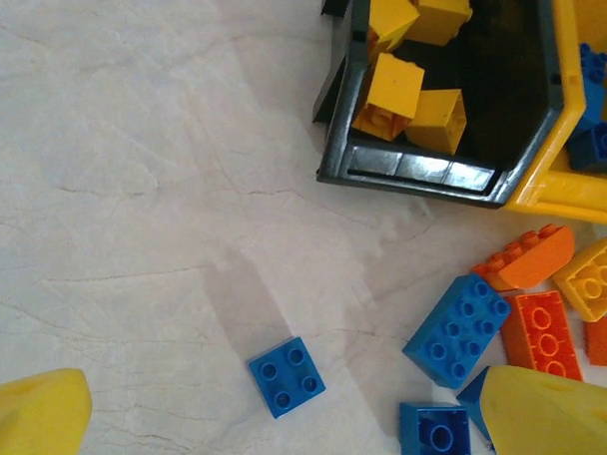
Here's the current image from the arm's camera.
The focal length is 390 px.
Is the blue two-by-four brick seen at 458,330 at a distance of less than 400 millimeters from the tips of the gripper fingers? -> Yep
Determine the vertical component, in the gripper camera image, of the upturned blue brick seen at 434,434's offset from the gripper's pointing line. Reply in plain English. -> Just 117 millimeters down.
Measure how far the small blue lego is from the gripper's fingertips. Reply in plain English. -> The small blue lego is 128 millimeters away.
